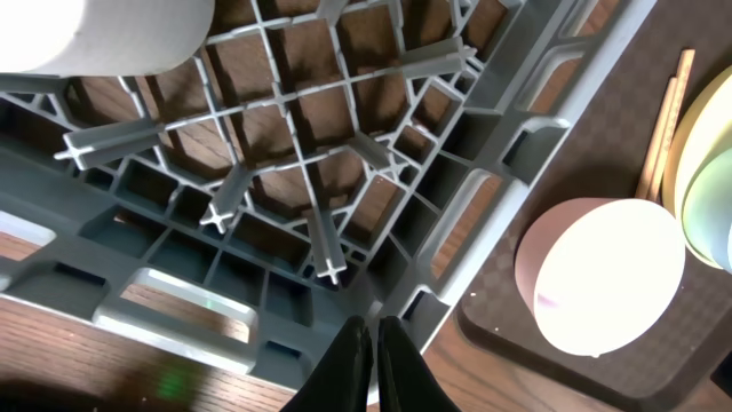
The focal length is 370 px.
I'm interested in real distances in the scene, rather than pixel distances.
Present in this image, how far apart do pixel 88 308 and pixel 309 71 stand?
0.533 feet

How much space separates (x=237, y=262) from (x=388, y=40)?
166 millimetres

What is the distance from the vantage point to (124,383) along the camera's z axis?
10.19 inches

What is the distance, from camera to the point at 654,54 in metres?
0.27

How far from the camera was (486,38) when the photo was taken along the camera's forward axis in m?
0.24

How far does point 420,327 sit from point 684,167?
25.0 centimetres

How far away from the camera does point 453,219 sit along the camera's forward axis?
0.20m

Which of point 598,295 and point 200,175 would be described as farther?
point 598,295

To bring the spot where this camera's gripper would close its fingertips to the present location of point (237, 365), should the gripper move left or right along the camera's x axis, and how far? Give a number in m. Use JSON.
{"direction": "left", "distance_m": 0.057}

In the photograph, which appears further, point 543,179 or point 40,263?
point 543,179

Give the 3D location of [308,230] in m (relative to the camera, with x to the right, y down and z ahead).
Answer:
(-0.036, 0.014, 0.221)

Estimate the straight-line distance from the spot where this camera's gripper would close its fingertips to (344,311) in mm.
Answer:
154

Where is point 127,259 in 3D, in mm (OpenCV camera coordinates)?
(-114, 25, 174)

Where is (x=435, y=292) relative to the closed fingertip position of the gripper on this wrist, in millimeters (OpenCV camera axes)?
(33, 8, 85)

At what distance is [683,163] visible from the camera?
277 mm

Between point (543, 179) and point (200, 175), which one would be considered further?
point (543, 179)

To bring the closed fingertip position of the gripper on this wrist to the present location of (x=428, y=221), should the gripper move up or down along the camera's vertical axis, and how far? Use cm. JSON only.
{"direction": "up", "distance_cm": 2.5}

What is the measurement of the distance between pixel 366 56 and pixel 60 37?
160 mm

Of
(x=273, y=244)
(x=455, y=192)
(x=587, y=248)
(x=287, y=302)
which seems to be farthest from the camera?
(x=587, y=248)

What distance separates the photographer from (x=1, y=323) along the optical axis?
23.1 cm

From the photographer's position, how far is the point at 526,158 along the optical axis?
174mm

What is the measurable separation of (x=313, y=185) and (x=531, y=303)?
6.61 inches

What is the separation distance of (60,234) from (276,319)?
0.11 m

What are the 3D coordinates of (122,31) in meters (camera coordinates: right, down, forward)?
(-0.076, -0.054, 0.113)

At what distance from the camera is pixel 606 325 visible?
280 millimetres

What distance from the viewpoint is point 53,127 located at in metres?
0.21

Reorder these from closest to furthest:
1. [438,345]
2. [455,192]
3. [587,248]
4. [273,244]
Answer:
[455,192], [273,244], [587,248], [438,345]
